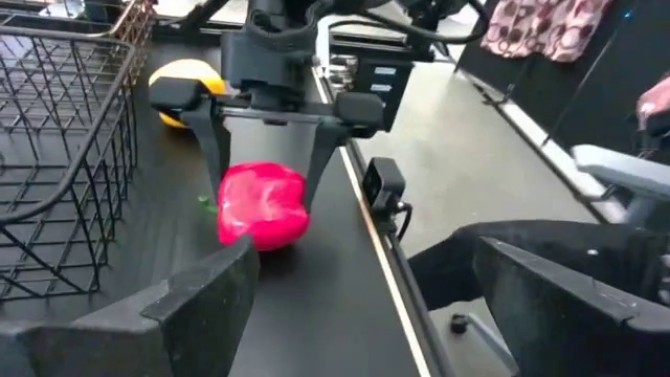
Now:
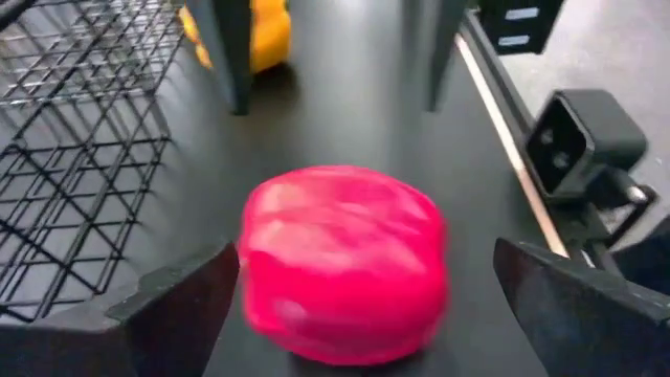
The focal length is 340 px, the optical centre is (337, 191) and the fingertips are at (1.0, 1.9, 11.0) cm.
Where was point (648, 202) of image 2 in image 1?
[408, 209]
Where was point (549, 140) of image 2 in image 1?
[370, 182]
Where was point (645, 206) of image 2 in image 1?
[410, 212]
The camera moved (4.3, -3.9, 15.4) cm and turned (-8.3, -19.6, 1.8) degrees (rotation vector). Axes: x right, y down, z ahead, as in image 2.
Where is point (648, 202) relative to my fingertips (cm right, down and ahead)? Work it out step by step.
In image 1: (408, 209)
Lens distortion: small
With the camera's turn undone = (408, 209) rotated by (8.3, 19.6, -1.8) degrees = (545, 154)
Shift in x = 545 - 648 = -103 px
Pixels from centre = 545 - 337 = 208 px
Depth = (focal length · move right - pixels from centre · move ahead) / shift = (340 · 4.3 - 208 · 15.4) / (-103) = (1462 - 3203.2) / (-103) = -1741.2 / (-103) = 16.9 cm
Right of the camera ≈ 15.7 cm
Down from the camera ≈ 0.6 cm
Offset = (right, down, depth) - fingertips = (15.7, 0.6, 16.9) - (1.0, 1.9, 11.0) = (14.7, -1.3, 5.9) cm
Between the fingers? no
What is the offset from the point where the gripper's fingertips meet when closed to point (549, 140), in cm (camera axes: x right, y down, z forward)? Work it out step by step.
In image 1: (370, 182)
Lens distortion: small
With the camera's turn undone = (370, 182) rotated by (8.3, 19.6, -1.8) degrees = (497, 125)
Shift in x = 497 - 549 = -52 px
Pixels from centre = 497 - 337 = 160 px
Depth = (focal length · move right - pixels from centre · move ahead) / shift = (340 · 4.3 - 160 · 15.4) / (-52) = (1462 - 2464) / (-52) = -1002 / (-52) = 19.3 cm
Right of the camera = (x - centre x) · depth / focal length = (549 - 337) · 19.3 / 340 = 12.0 cm
Down from the camera = (y - centre y) · depth / focal length = (140 - 191) · 19.3 / 340 = -2.9 cm
Offset = (right, down, depth) - fingertips = (12.0, -2.9, 19.3) - (1.0, 1.9, 11.0) = (11.0, -4.8, 8.3) cm
Between the fingers? no
